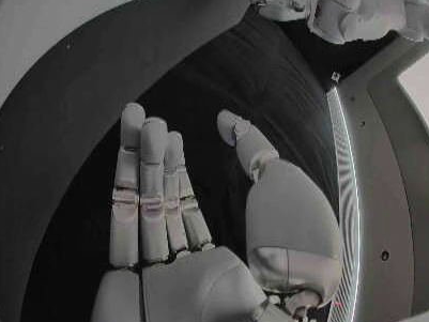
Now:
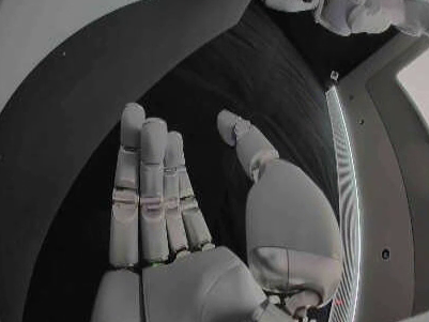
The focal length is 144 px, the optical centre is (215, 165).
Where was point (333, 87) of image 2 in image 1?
[334, 88]
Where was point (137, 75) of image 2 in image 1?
[138, 73]
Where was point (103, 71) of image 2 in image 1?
[103, 68]
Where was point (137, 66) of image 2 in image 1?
[138, 64]
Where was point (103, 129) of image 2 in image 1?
[103, 127]
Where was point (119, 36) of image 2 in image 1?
[120, 34]
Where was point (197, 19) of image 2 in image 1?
[198, 18]
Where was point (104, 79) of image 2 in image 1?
[104, 77]
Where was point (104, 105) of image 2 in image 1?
[104, 102]
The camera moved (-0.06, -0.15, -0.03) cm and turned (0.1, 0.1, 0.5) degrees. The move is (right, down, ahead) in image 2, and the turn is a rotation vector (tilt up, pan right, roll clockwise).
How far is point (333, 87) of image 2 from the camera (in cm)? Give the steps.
In image 1: (334, 88)
Lens distortion: too large to triangulate
Estimated depth ~ 191.6 cm
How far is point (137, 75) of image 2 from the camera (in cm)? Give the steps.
In image 1: (138, 73)
Lens distortion: too large to triangulate
Estimated depth ~ 22.5 cm
